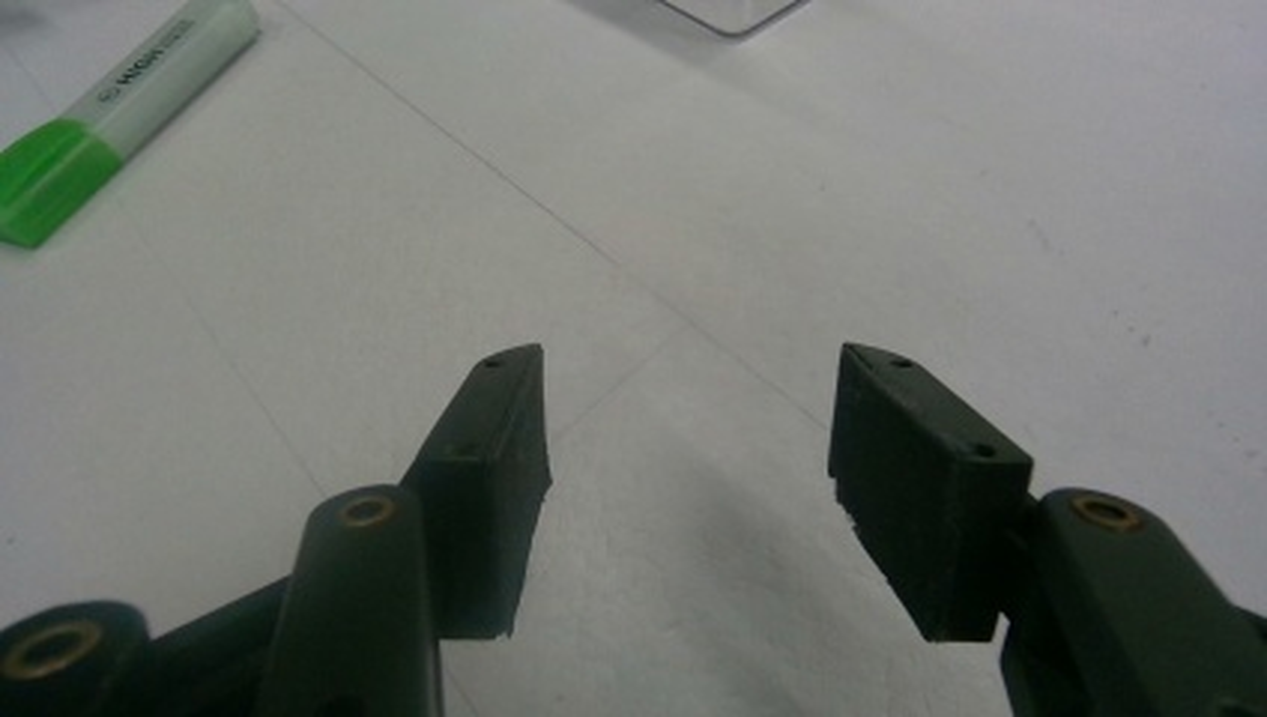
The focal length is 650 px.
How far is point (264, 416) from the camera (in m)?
0.162
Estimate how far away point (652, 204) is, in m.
0.190
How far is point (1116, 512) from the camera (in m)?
0.066
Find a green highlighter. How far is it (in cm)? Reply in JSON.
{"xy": [64, 159], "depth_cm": 19.9}
